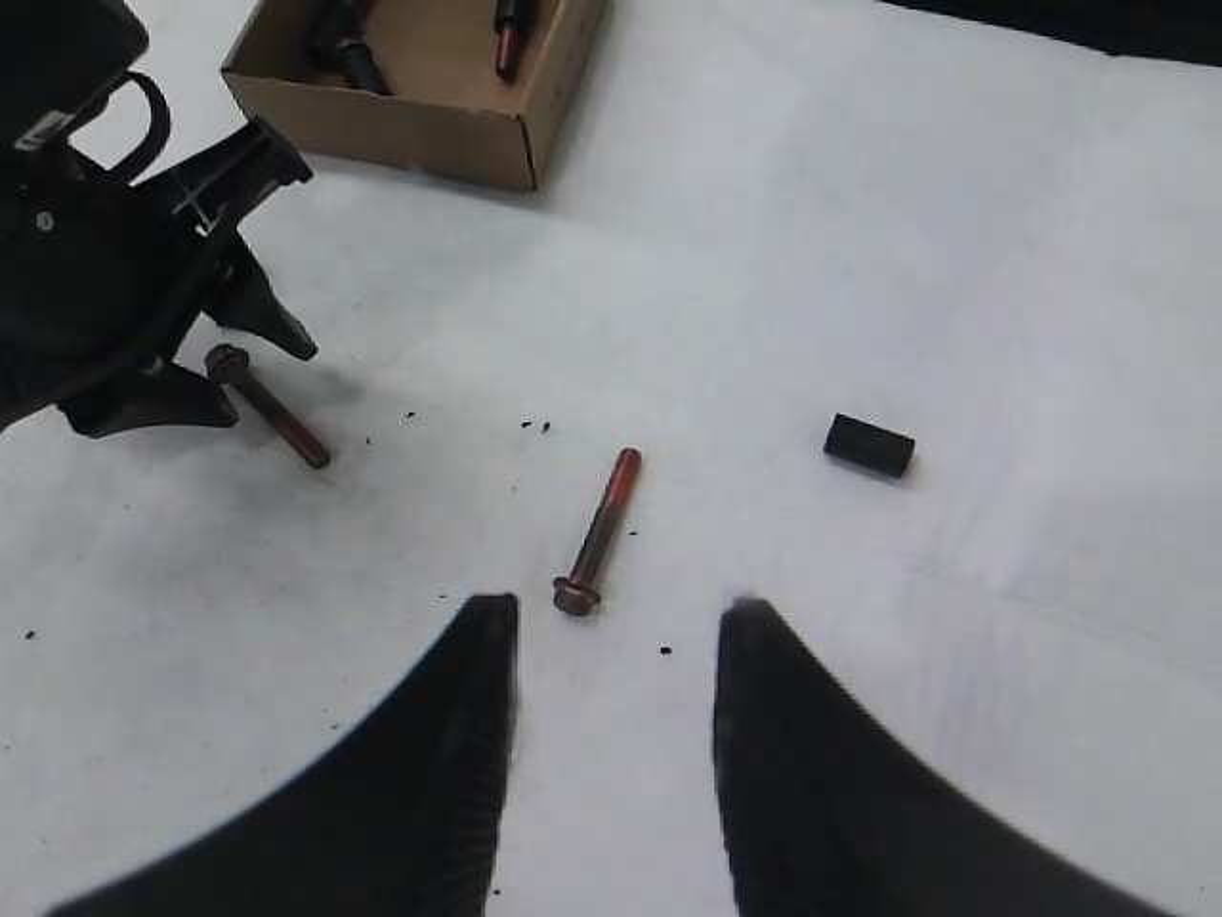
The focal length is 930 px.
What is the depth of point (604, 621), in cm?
37.7
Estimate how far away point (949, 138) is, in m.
0.469
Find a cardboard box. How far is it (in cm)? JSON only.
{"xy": [380, 119], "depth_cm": 44.0}
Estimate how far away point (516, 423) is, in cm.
41.5
